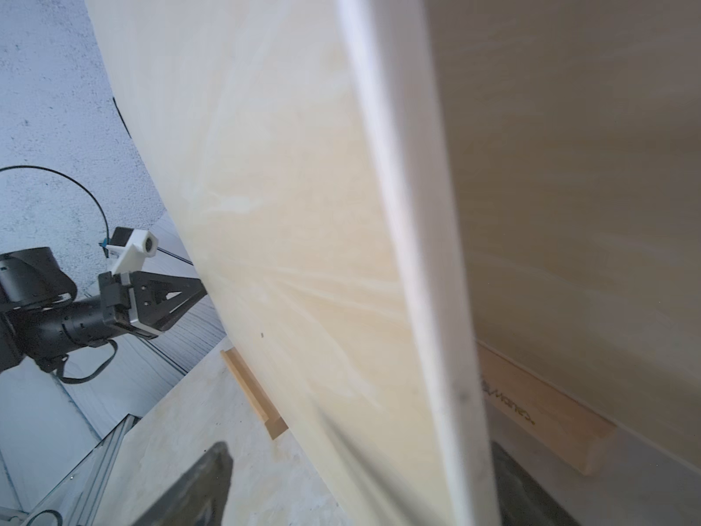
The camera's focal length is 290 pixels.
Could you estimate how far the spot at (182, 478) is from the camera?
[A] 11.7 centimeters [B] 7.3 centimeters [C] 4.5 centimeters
B
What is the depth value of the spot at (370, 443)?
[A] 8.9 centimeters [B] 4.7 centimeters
A
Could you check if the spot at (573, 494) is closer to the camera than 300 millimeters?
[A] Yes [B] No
A
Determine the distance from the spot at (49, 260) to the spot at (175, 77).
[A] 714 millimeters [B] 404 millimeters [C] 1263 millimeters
B
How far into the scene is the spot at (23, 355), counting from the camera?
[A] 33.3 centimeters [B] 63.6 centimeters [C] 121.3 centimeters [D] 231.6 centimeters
A
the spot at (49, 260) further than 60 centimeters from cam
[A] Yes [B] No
B
